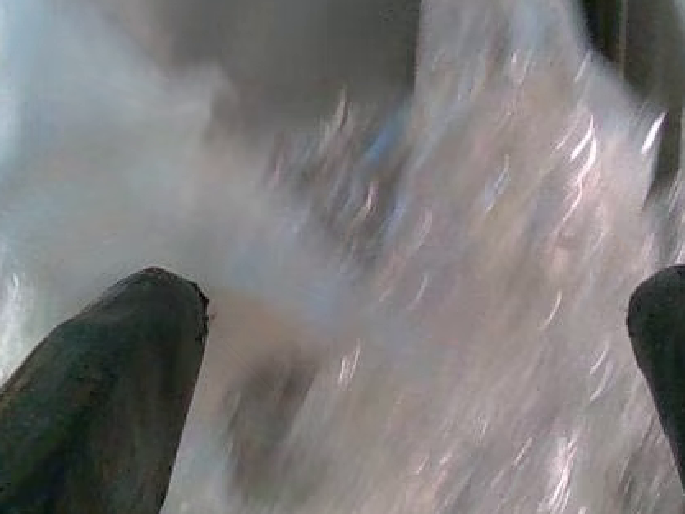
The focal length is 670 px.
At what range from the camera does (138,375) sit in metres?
0.08

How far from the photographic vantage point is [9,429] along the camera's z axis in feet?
0.21

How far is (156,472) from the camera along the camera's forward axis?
0.09 meters

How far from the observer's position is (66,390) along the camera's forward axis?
68 millimetres

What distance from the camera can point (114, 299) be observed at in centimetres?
8.9

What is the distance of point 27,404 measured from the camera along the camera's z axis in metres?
0.07

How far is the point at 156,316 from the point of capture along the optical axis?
0.09 meters

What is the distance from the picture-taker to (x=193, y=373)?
10.2 cm
